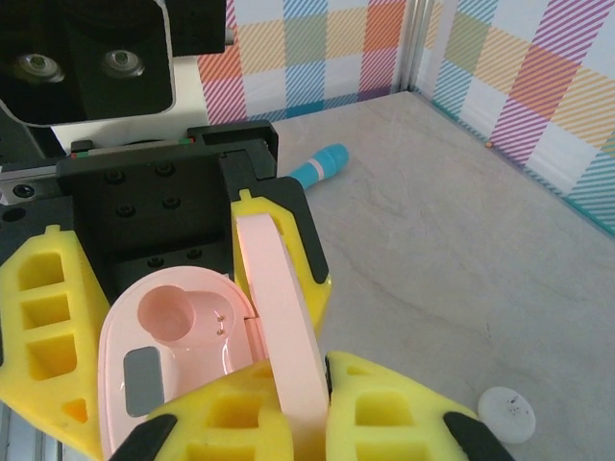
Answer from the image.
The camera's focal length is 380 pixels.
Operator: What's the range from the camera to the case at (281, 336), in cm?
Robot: ~6.6 cm.
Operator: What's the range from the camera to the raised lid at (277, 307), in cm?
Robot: ~6.9 cm.
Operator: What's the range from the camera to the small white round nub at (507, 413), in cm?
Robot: ~34.7 cm.
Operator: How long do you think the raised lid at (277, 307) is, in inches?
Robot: ~1.7 in.
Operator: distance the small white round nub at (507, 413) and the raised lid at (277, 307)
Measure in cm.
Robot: ~37.3 cm.
